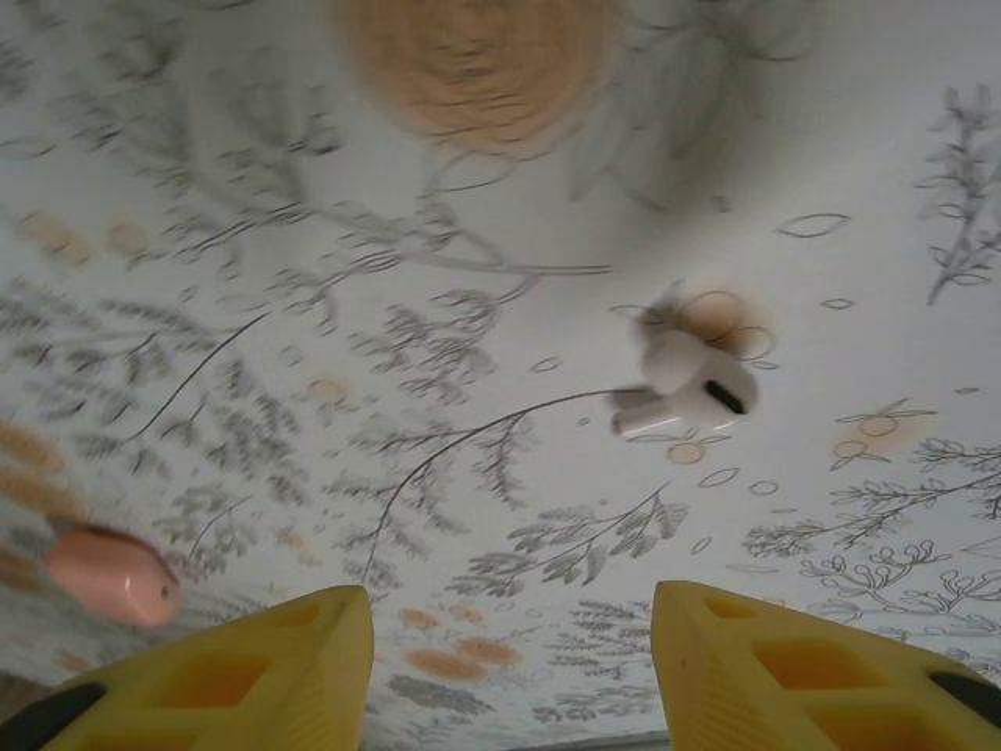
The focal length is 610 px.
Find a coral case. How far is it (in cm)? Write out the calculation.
Pixel: (110, 574)
Endpoints: (53, 548), (179, 604)
Apparent span = sqrt((179 - 53)^2 + (604 - 548)^2) = 138 px
Real span ≈ 5.8 cm
Distance from the camera = focal length * real span / apparent span = 610 * 5.8 / 138 = 25.6 cm
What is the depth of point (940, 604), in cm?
17.2
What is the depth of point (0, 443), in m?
0.213
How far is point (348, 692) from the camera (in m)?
0.081
